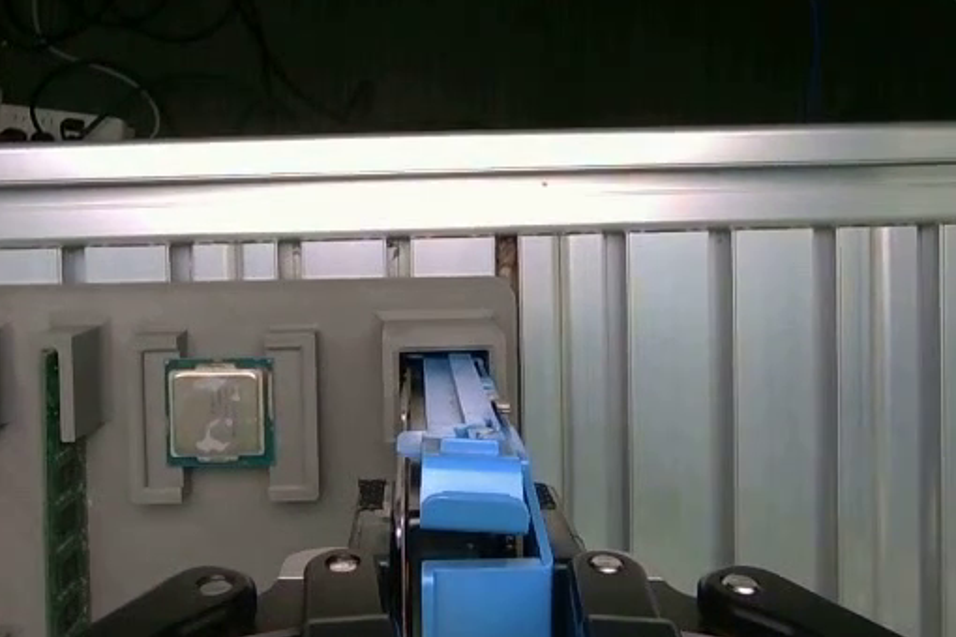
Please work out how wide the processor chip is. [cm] 3.4cm
